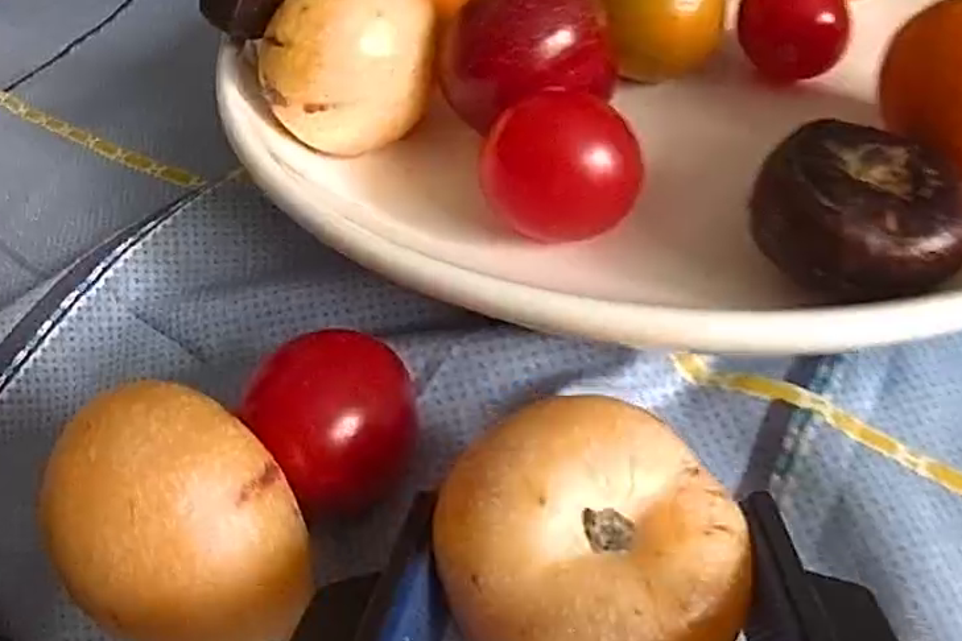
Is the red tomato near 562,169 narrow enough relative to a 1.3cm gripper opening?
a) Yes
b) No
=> b
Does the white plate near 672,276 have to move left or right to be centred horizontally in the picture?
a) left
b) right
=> a
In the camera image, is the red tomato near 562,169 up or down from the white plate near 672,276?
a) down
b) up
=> b
